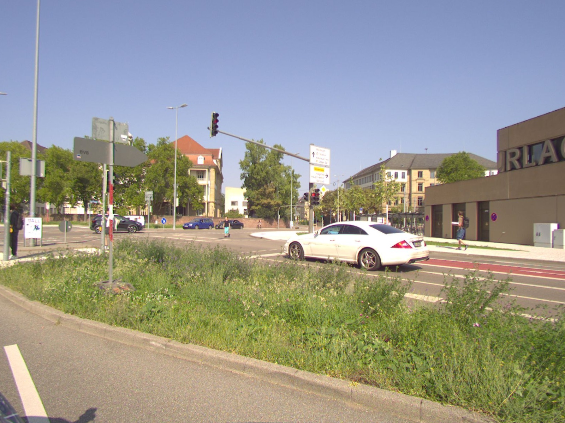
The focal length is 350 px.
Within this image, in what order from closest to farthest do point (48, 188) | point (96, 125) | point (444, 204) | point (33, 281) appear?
point (96, 125) → point (33, 281) → point (444, 204) → point (48, 188)

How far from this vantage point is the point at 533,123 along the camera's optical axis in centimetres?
2194

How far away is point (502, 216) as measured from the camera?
24.4 m

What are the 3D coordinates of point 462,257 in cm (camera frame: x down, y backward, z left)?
(182, -1479, -727)

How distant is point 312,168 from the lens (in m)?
22.5

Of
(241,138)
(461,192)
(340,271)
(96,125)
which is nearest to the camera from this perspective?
(96,125)

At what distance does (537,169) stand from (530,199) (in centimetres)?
173

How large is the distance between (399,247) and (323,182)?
13517 millimetres

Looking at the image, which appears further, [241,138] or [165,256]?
[241,138]

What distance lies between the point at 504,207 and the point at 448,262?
15196mm

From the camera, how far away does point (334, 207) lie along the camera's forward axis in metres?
44.0

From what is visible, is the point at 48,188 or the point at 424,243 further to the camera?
the point at 48,188

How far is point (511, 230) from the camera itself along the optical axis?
2358cm

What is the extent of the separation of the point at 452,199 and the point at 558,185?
935 centimetres

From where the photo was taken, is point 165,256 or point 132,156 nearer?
point 132,156

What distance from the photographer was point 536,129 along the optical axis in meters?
21.7

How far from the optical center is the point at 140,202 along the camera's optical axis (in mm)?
71519

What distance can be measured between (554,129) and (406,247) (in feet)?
55.4

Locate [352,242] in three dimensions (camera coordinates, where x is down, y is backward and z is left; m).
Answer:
(0.89, -10.69, -2.08)

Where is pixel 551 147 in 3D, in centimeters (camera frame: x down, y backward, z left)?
(-352, -2082, -1511)

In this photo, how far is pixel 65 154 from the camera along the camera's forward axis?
72857 millimetres

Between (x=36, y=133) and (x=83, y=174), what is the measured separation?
149 ft

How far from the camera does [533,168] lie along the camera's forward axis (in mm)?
21889
